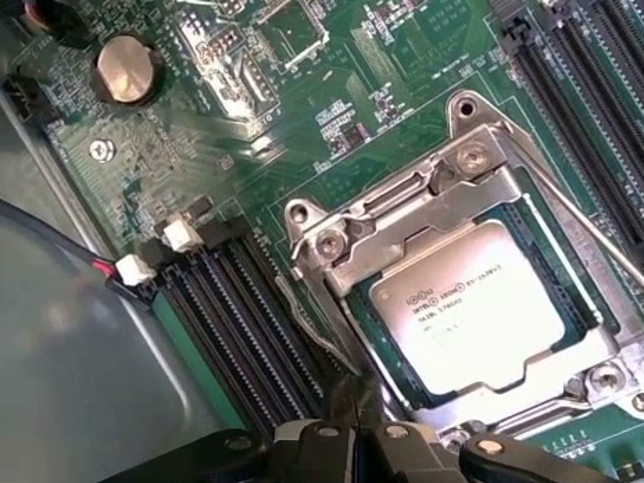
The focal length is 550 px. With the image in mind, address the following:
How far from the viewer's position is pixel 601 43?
0.14m

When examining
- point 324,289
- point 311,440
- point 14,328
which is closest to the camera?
point 311,440

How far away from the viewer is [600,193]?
0.14 metres

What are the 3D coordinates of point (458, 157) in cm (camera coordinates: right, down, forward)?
(3.6, -2.2, 14.6)

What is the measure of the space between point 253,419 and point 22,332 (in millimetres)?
77

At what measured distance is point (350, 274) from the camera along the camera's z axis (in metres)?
0.16

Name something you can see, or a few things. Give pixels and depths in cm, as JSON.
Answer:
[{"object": "round coin battery", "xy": [125, 70], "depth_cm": 16.6}, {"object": "cpu", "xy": [475, 322], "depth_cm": 15.2}]

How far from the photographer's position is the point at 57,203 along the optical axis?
0.578 ft

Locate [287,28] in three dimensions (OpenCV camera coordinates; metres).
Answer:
(-0.010, -0.061, 0.157)

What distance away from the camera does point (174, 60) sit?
167 millimetres

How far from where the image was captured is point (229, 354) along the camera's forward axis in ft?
0.58

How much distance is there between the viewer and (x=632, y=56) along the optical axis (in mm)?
134

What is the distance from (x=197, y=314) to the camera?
17.7 cm

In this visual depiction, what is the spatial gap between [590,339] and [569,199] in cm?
3.8

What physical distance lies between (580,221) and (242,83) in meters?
0.10

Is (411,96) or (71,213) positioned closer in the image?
(411,96)

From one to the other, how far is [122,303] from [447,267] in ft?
0.34

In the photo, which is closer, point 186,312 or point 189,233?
point 189,233
